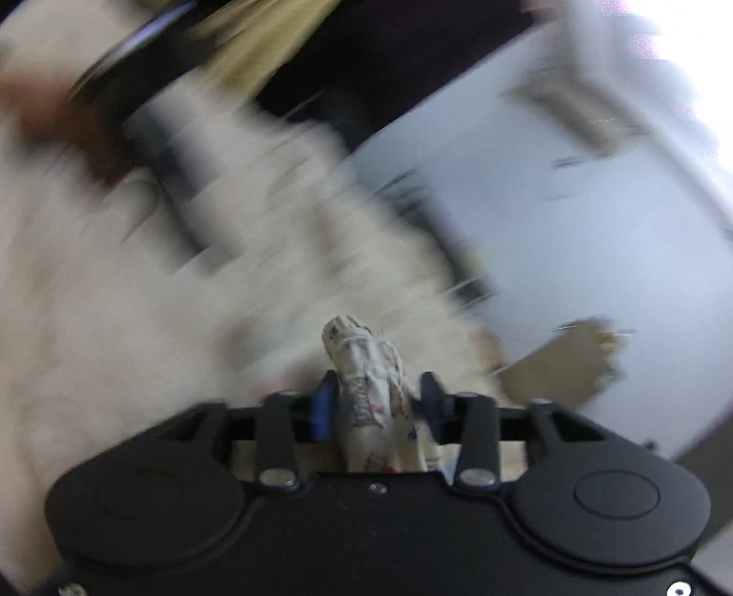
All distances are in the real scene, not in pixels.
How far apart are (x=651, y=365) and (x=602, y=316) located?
0.465 m

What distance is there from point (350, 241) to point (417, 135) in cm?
216.7

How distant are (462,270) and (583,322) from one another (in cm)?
74.1

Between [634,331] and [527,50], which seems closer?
[634,331]

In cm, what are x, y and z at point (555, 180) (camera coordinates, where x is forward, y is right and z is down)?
(216.1, 130.6, -89.2)

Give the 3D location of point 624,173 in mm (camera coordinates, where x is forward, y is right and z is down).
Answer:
(1892, 1806, -939)

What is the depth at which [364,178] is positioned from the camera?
2.632m

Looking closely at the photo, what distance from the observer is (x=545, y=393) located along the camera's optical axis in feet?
4.939

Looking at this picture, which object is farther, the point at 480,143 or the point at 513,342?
the point at 480,143

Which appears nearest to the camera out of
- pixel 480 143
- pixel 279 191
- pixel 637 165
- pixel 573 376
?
pixel 279 191

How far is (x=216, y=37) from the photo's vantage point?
851 mm

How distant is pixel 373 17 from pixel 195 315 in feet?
6.481

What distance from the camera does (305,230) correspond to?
707 millimetres

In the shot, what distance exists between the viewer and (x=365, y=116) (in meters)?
2.065

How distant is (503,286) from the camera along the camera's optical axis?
2179 millimetres

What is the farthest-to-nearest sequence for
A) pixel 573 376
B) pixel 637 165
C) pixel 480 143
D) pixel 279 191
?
pixel 480 143, pixel 637 165, pixel 573 376, pixel 279 191

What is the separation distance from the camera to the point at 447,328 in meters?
1.190

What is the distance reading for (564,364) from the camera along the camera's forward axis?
1.488 meters

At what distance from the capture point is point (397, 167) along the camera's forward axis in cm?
268.1

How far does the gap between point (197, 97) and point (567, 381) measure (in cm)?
183.9

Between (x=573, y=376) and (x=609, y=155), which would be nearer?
(x=573, y=376)

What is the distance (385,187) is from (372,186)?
0.269m

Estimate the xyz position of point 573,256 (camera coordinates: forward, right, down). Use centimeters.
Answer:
(199.0, 129.6, -30.1)
